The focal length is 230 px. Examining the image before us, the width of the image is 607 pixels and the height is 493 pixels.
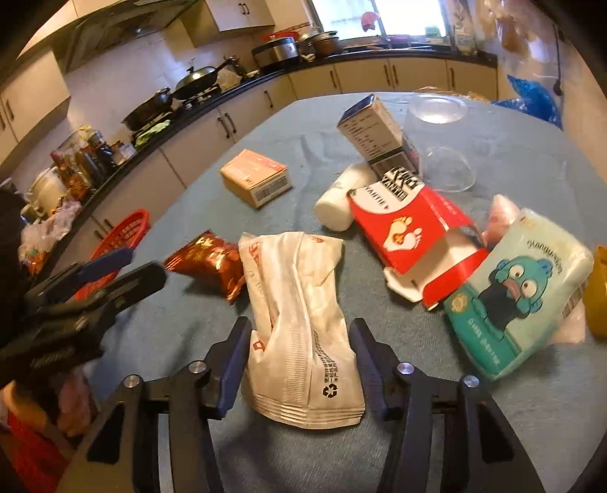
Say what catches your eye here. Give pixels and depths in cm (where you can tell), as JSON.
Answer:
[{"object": "white bottle", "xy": [340, 201], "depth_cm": 15.6}, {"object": "white crumpled wrapper", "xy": [300, 319], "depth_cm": 10.3}, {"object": "blue-and-white box", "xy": [374, 135], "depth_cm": 14.6}, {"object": "red carton", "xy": [414, 235], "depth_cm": 12.1}, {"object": "teal tissue pack", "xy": [520, 292]}]

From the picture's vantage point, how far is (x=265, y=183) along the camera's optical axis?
20.9 cm

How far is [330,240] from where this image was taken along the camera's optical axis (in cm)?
14.7

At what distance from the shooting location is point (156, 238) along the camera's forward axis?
0.845 ft

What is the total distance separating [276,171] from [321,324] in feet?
0.528

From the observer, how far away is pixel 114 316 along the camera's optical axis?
0.309ft

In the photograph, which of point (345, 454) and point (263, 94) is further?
point (263, 94)

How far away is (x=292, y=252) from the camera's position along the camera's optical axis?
134 millimetres

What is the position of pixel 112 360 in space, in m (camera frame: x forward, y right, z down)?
(0.156, -0.182, 0.097)

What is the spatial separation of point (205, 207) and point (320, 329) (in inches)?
8.69

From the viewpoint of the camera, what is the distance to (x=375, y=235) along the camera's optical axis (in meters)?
0.137

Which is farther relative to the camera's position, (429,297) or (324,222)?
(324,222)

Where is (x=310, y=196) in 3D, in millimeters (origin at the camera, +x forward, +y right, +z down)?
(212, 11, -61)

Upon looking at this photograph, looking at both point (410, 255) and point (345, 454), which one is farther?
point (410, 255)

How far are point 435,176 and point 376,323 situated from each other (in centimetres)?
15.5

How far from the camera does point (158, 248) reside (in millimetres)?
240

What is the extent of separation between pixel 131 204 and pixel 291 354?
0.923 metres

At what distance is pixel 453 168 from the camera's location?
18.3 centimetres
